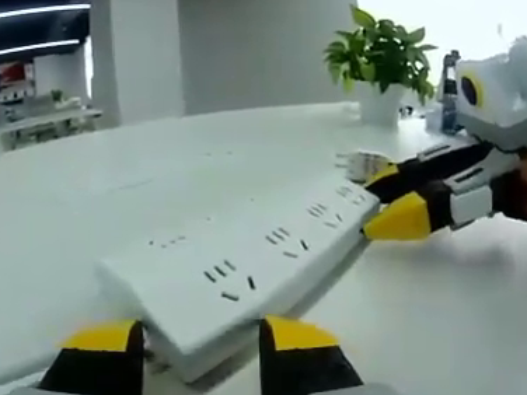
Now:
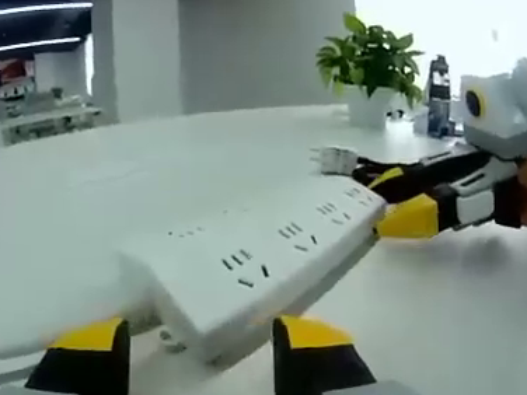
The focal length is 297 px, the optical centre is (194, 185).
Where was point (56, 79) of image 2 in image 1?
[56, 81]
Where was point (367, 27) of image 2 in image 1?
[377, 21]
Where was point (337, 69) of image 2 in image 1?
[346, 65]
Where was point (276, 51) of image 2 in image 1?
[279, 48]
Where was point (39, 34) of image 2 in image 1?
[38, 37]
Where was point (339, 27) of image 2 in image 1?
[348, 21]
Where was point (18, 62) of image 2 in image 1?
[18, 65]
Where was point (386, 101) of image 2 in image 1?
[397, 98]
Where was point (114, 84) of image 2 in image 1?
[114, 86]
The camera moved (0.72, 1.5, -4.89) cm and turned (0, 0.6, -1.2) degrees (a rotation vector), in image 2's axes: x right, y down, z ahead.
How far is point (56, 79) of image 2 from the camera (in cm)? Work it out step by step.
Match in image 1: (56, 81)
Lens distortion: too large to triangulate
Depth ≈ 414.6 cm
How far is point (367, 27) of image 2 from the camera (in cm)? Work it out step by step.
Match in image 1: (377, 21)
Lens distortion: too large to triangulate
Depth ≈ 74.2 cm
